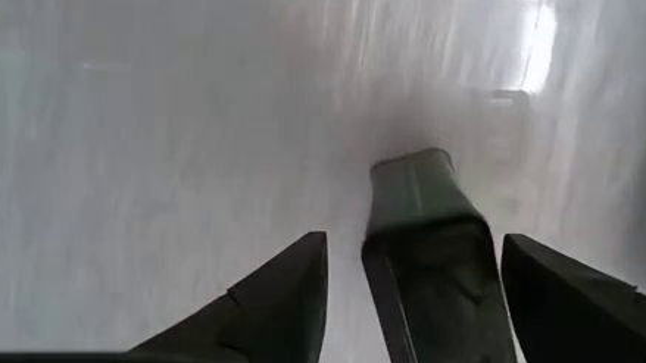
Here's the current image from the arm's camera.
From the camera, how far is the tin seen at (437, 291) (cm)? Roughly is fine. Just the number.
11
Estimate, in the real 3D scene, the distance from the tin seen at (437, 291) to the point at (565, 155). (Unit: cm) Roughly is fine. Just the number.
11
Quick one: the point at (97, 343) or the point at (430, 50), which is farther out from the camera?
point at (97, 343)
camera distance: the point at (314, 272) less than the point at (609, 188)? True or false?
true
Based on this photo, what's the distance between the point at (97, 343) and the point at (609, 188) (cm)? Roughly is fine. Just the number.
23
Give me the depth of the point at (565, 155). (Unit: cm) Roughly is fine. Just the number.
18
how far between the point at (400, 232) and the point at (430, 50)
(Unit: cm) Roughly is fine. Just the number.
10
how far is it the point at (314, 272) to the point at (142, 50)
(Unit: cm) Roughly is fine. Just the number.
14
